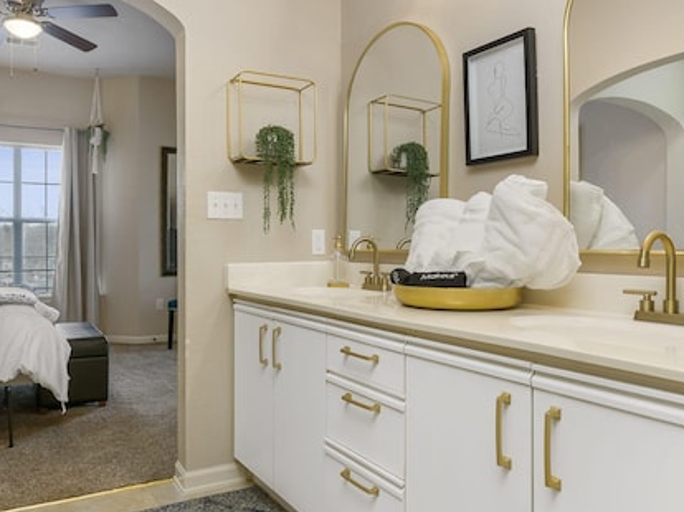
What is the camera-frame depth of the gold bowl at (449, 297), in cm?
158.8
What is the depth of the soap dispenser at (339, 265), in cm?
260.2
